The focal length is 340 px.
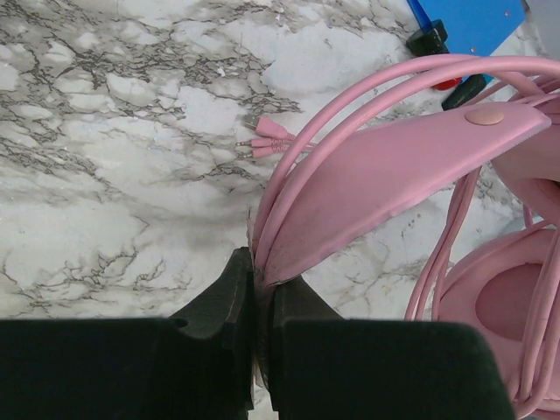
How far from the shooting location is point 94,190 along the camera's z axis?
287 mm

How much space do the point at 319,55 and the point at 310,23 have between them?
0.112 feet

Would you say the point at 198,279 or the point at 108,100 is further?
the point at 198,279

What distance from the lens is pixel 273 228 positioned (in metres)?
0.112

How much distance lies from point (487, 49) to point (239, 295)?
521 millimetres

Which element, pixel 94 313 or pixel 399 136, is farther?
pixel 94 313

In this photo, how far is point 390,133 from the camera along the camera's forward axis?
118 mm

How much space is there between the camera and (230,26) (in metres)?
0.328

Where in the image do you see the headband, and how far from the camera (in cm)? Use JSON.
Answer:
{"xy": [394, 167], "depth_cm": 10.7}

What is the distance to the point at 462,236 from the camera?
1.591 feet

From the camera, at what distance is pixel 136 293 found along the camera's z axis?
0.306 m

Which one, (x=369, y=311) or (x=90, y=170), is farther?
(x=369, y=311)

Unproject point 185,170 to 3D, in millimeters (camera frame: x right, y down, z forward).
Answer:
(-91, -41, 318)

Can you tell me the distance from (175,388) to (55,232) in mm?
292

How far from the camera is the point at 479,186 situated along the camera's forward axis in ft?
1.623

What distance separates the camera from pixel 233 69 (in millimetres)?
331

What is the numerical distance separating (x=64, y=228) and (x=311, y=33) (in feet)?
1.002

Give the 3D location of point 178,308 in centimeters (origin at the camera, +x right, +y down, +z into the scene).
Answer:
(-9.8, 8.9, 32.3)
